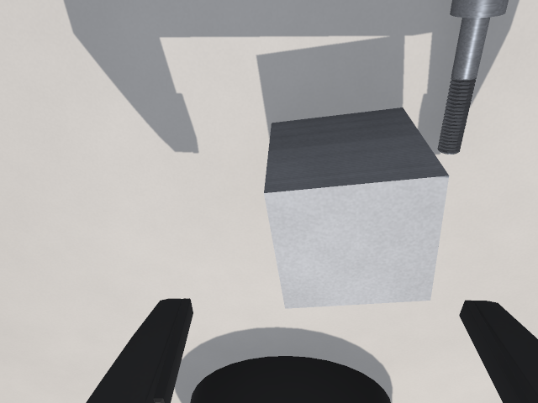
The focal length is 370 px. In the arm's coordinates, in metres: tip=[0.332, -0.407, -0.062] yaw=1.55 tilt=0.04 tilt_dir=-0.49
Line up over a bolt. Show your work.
Bolt: at (466, 66)
Going straight down, the gripper lands at: (323, 288)
Error right in the image ~ 0.033 m
Error up in the image ~ 0.047 m
Image right, in the arm's axes = (cos(yaw), sin(yaw)) = (cos(1.55), sin(1.55)) = (0.021, 1.000)
Image up, in the arm's axes = (-sin(yaw), cos(yaw)) = (-1.000, 0.021)
Move = error right * image right + error up * image up = 0.033 * (0.021, 1.000) + 0.047 * (-1.000, 0.021) = (-0.046, 0.034) m
Goal = tip + move = (0.332, -0.407) + (-0.046, 0.034) = (0.286, -0.373) m
Length of the move = sqrt((-0.046)**2 + 0.034**2) = 0.057 m
Lined up before moving (within 0.02 m)? 0.057 >= 0.02, so no
